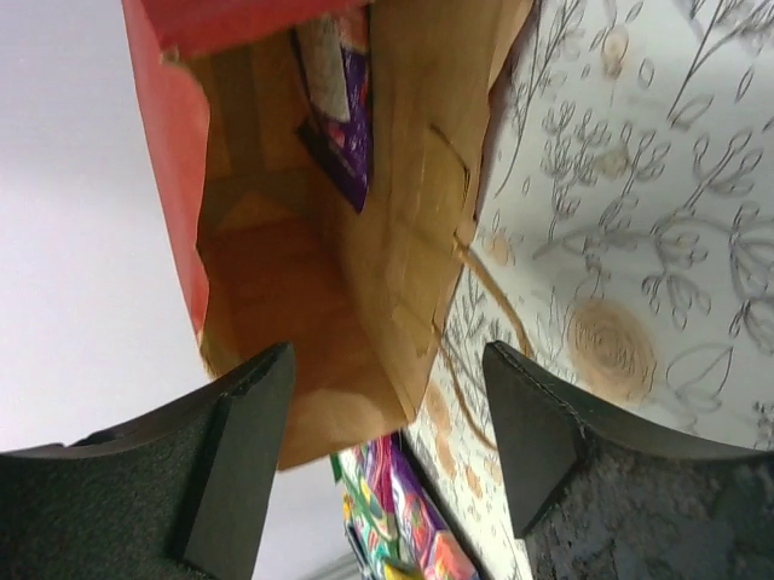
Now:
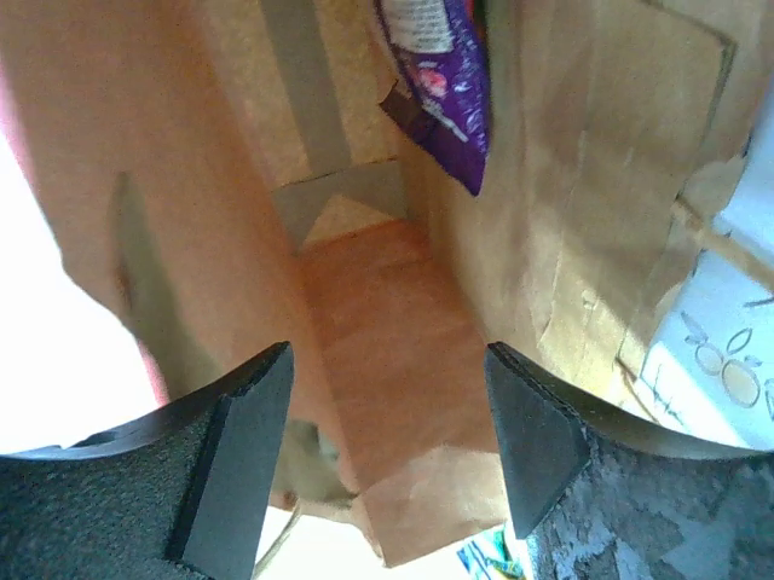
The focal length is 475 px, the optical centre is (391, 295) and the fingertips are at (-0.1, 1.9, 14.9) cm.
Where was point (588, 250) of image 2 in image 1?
[419, 257]
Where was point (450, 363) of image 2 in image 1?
[331, 332]
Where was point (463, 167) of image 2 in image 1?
[352, 193]
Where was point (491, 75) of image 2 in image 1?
[374, 143]
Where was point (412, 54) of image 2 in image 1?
[324, 114]
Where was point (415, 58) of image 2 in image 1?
[326, 118]
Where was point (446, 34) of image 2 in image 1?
[347, 110]
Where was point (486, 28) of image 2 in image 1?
[373, 114]
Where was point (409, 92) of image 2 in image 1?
[318, 132]
